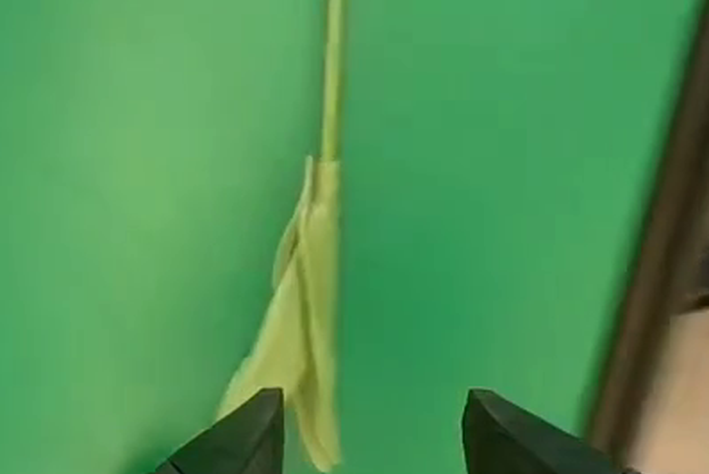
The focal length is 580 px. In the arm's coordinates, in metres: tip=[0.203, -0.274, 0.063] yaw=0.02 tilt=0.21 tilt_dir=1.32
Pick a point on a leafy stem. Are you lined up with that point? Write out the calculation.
Leafy stem: pixel (308, 317)
Going straight down, the gripper lands at: (324, 343)
Offset right in the picture ~ -0.005 m
Offset up in the picture ~ 0.008 m
Picture right, in the arm's axes = (cos(yaw), sin(yaw)) = (cos(0.02), sin(0.02)) = (1.000, 0.020)
Picture up, in the arm's axes = (-sin(yaw), cos(yaw)) = (-0.020, 1.000)
Move = offset right * picture right + offset up * picture up = -0.005 * (1.000, 0.020) + 0.008 * (-0.020, 1.000) = (-0.005, 0.008) m
Target = tip + move = (0.203, -0.274) + (-0.005, 0.008) = (0.198, -0.266) m
Length of the move = sqrt((-0.005)**2 + 0.008**2) = 0.009 m
Lined up (within 0.02 m)? 0.009 < 0.02, so yes
